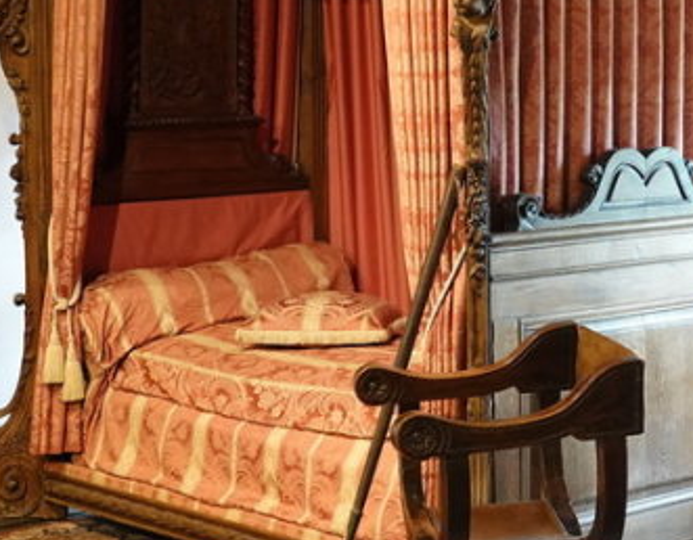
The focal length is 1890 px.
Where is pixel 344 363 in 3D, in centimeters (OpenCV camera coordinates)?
(-1, 26, 525)

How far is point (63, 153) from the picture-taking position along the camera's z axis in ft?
18.7

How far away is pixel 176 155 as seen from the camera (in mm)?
6233

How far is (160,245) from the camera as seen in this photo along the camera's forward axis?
20.3ft

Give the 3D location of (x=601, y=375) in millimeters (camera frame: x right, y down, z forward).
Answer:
(523, 216, 3882)

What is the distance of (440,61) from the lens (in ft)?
14.9

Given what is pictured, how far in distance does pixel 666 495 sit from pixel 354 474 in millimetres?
813

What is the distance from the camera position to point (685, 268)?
4.95m

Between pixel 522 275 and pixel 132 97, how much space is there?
197 centimetres

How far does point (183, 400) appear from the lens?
549 centimetres

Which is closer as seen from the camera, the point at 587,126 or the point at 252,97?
the point at 587,126

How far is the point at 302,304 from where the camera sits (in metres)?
5.69

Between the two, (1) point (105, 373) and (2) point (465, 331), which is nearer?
(2) point (465, 331)

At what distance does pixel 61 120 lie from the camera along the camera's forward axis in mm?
5702

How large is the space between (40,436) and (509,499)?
1.78 meters

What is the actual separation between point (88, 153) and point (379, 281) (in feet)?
3.77

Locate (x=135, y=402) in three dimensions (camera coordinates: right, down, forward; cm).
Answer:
(-63, 40, 566)

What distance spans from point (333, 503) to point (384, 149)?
1634 mm

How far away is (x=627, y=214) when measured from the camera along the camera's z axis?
4.83 m

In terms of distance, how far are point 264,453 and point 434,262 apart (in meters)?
0.91

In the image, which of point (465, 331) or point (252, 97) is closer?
point (465, 331)
